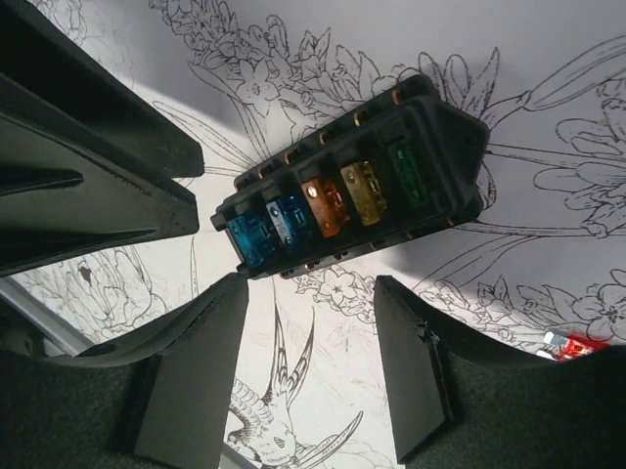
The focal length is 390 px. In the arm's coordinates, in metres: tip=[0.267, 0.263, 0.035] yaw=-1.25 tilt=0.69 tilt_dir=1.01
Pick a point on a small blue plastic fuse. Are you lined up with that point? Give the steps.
Small blue plastic fuse: at (248, 230)
Spot straight below the gripper: (308, 277)
Offset right in the image ≈ -0.017 m
Offset up in the image ≈ 0.021 m
Image right, in the arm's axes = (cos(yaw), sin(yaw)) = (cos(-1.25), sin(-1.25)) = (0.315, -0.949)
Image up, in the arm's axes = (-sin(yaw), cos(yaw)) = (0.949, 0.315)
Move = offset right × image right + offset up × image up = -0.017 × (0.315, -0.949) + 0.021 × (0.949, 0.315) = (0.015, 0.023) m
New position = tip + move = (0.267, 0.263) + (0.015, 0.023) = (0.282, 0.286) m
Length of the move = √(0.015² + 0.023²) = 0.027 m
Lined up (within 0.02 m)? 0.027 ≥ 0.02, so no
